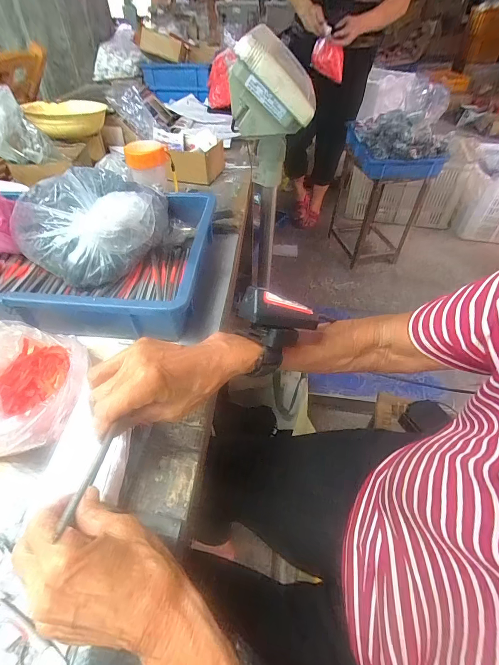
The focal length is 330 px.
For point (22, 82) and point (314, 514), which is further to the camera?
point (22, 82)

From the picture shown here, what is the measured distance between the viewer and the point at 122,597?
0.578ft

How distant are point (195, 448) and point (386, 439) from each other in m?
0.285

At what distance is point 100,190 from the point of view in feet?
1.361

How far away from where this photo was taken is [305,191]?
6.868 feet

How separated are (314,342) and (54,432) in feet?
0.863

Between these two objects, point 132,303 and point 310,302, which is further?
point 310,302

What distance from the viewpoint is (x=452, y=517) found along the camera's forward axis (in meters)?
0.239

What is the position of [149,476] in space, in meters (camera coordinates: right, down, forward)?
(-0.098, 0.140, 0.317)

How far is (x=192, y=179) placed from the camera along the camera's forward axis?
0.786 meters

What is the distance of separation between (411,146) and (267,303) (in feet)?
3.738

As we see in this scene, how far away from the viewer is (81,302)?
1.226 feet

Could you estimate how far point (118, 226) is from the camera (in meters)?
0.375

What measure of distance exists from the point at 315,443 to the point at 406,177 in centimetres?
114.8

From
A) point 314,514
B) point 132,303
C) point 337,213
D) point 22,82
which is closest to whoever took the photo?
point 132,303

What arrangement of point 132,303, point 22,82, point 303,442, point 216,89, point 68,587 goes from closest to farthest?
point 68,587 < point 132,303 < point 303,442 < point 22,82 < point 216,89

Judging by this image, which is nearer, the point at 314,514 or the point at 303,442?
the point at 314,514

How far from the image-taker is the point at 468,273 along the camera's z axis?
166.1 cm

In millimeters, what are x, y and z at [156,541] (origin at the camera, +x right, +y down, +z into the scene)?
(-59, 133, 207)

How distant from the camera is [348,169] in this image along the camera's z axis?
154.6 centimetres

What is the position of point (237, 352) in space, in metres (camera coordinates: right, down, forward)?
(-0.011, 0.018, 0.293)

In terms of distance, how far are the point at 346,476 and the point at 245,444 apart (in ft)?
0.486

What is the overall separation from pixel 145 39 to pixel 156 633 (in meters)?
1.681
